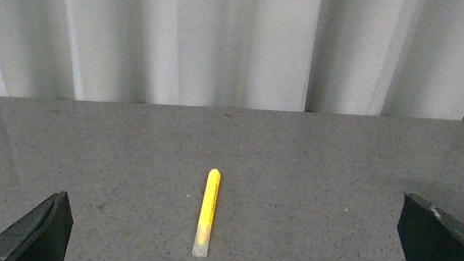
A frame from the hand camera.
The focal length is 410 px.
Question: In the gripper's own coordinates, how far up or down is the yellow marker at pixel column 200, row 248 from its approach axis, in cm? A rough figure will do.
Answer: 25cm down

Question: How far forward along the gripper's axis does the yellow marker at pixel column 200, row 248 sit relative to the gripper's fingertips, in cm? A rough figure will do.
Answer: roughly 22cm

